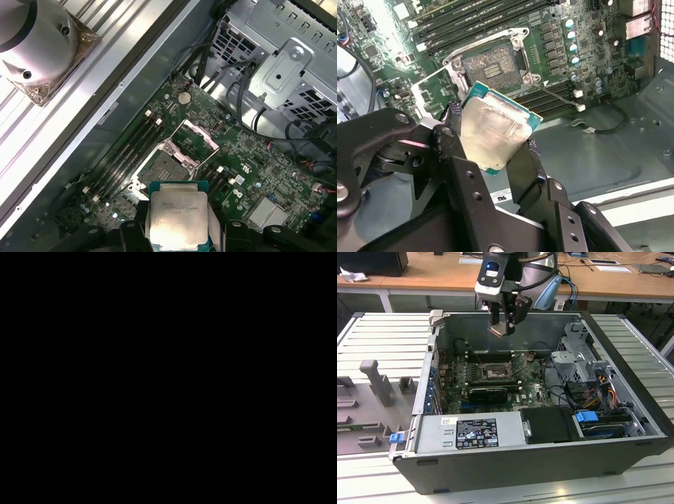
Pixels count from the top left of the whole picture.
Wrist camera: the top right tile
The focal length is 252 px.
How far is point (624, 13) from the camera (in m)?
0.25
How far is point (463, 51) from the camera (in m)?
0.28
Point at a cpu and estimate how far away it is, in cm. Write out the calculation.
Pixel: (494, 128)
Edges: (460, 113), (519, 147)
Size in pixels = √((519 − 460)² + (147 − 113)²) = 68 px
Real size ≈ 4.1 cm
Distance from the camera = focal length × real size / size in pixels = 252 × 4.1 / 68 = 15.2 cm
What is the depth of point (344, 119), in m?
0.25
